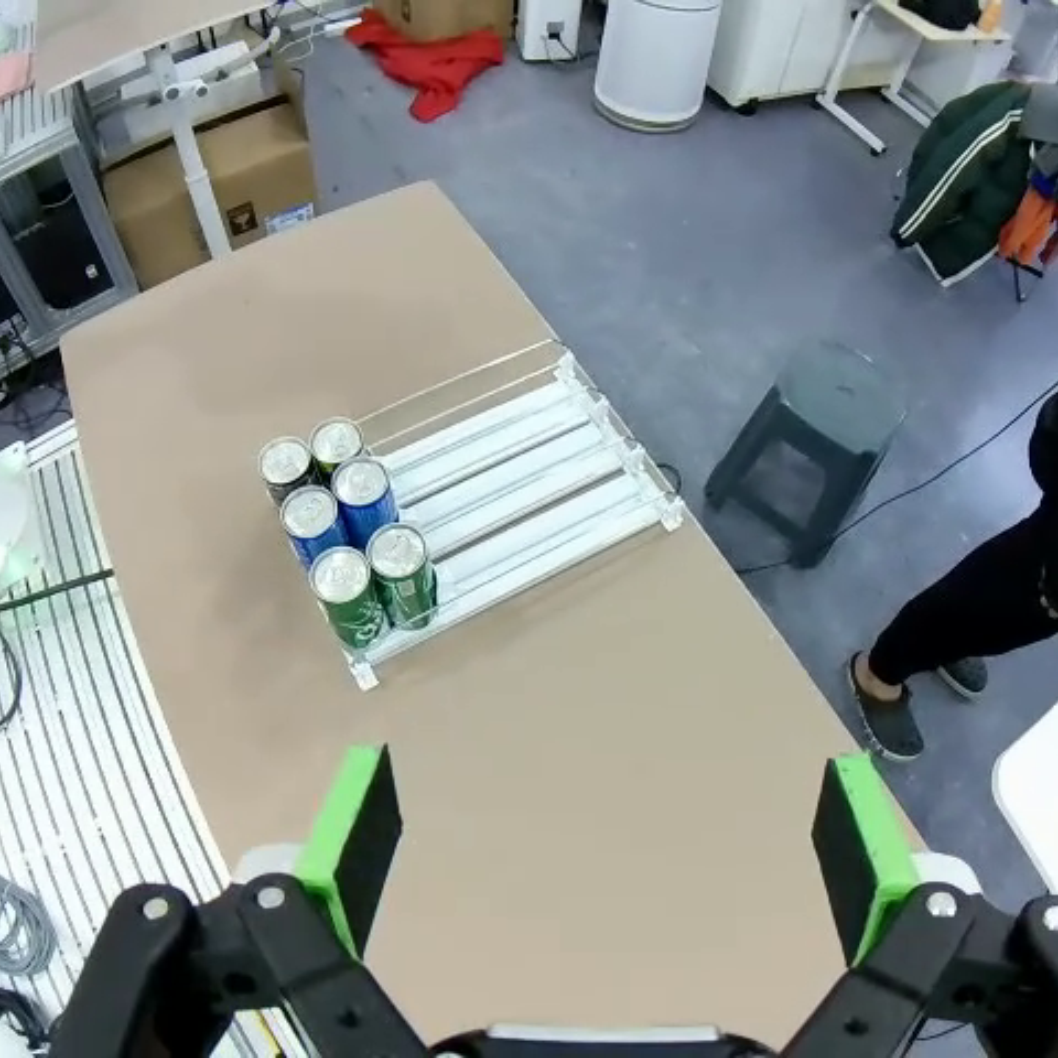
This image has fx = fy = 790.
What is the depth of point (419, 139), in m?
2.42
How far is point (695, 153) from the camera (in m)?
2.52
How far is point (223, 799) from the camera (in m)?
0.68
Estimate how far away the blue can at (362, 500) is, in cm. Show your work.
Physical size ≈ 4.9 cm
Edge pixels: (339, 509), (391, 491)
Apparent size = sqrt((391 - 339)^2 + (509 - 491)^2) = 55 px
Distance = focal length * physical size / apparent size = 790 * 4.9 / 55 = 70.4 cm
